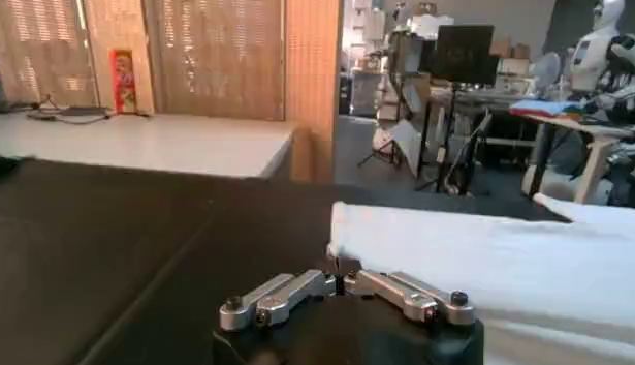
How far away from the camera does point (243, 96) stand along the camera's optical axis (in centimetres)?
141.2

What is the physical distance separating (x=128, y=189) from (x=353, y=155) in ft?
11.645

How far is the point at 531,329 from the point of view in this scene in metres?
0.291

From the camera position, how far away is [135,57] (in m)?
1.305

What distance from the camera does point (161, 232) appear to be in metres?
0.435

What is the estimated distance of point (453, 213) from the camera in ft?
1.712

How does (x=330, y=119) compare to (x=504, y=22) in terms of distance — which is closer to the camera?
(x=330, y=119)

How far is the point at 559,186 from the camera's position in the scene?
8.383ft

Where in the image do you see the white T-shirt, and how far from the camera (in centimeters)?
(488, 261), 39.7 centimeters

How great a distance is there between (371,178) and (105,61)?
237.6cm

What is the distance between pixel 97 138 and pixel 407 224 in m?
0.810

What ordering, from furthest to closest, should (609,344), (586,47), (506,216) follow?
(586,47) → (506,216) → (609,344)

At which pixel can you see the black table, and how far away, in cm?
(116,240), 41.1 cm

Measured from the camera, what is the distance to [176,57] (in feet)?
4.349

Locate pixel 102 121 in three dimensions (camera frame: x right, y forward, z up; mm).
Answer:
(-667, 1063, 189)

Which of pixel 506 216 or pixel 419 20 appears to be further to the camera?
pixel 419 20

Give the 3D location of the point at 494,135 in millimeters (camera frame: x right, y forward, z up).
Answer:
(2054, 3916, 539)

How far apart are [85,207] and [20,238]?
96 millimetres

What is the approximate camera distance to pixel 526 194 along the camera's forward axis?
2878 mm
